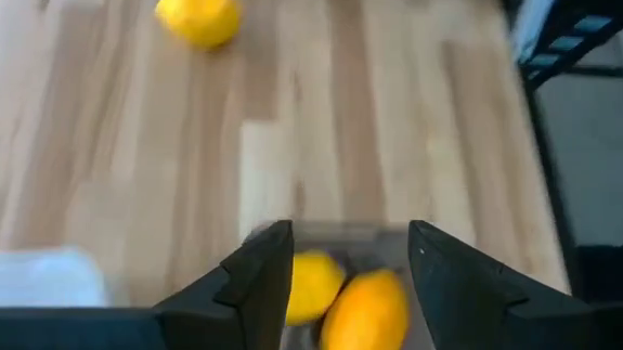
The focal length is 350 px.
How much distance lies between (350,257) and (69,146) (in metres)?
0.253

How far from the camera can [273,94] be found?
34.3cm

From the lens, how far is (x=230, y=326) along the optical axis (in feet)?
0.173

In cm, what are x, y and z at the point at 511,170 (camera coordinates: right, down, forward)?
(21.3, -0.5, 36.3)

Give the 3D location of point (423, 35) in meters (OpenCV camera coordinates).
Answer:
(0.129, -0.161, 0.400)

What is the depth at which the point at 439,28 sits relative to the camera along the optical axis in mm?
407

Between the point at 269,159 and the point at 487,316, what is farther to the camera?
the point at 269,159

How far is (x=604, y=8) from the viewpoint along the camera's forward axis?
1.559 feet

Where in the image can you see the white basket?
[39, 277]

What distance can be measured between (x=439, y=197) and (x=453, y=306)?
0.279 metres

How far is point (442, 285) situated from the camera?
0.263 feet

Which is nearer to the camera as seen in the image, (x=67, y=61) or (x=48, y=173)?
(x=48, y=173)

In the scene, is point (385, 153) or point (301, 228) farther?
point (385, 153)

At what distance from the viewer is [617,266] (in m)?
0.346

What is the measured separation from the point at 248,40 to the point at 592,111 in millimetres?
413

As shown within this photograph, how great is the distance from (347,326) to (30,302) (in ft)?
0.724

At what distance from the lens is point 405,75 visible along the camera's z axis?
1.239 feet

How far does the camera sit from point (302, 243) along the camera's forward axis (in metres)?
0.303
